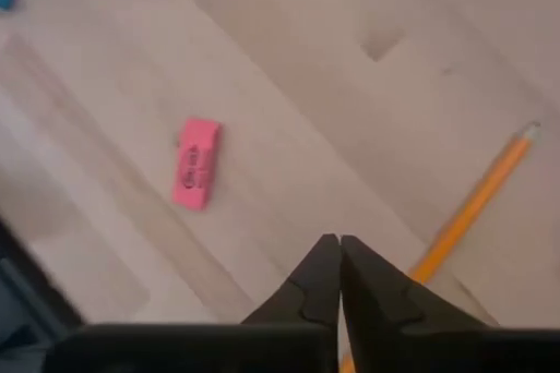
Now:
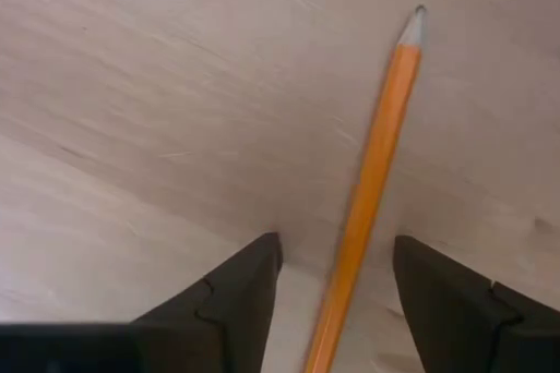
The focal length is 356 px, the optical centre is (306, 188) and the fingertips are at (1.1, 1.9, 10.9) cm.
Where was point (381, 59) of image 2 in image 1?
[508, 136]
